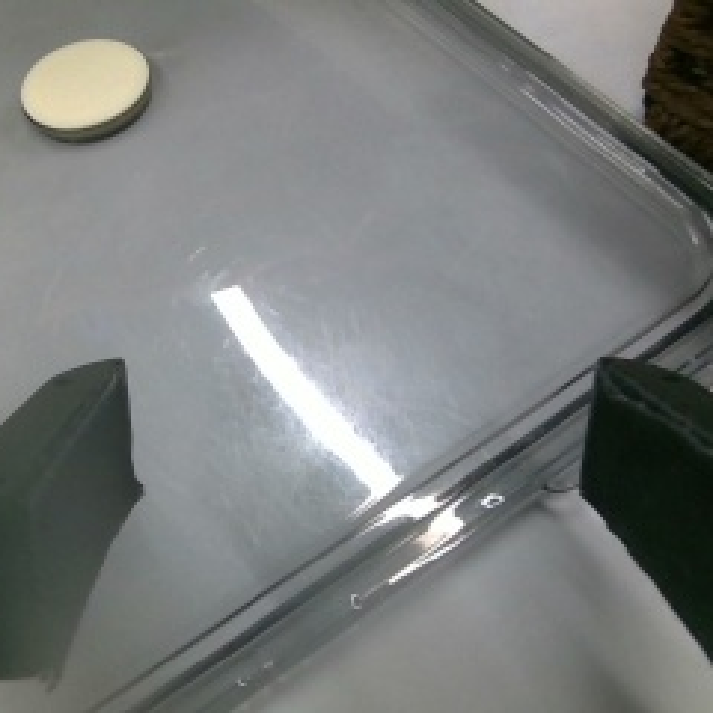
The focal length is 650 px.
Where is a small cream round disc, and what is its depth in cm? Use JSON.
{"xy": [87, 84], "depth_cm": 17.4}
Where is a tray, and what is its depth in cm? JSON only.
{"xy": [378, 230], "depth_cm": 14.8}
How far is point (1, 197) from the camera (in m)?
0.164
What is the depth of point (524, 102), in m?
0.162
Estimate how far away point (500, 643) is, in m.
0.106
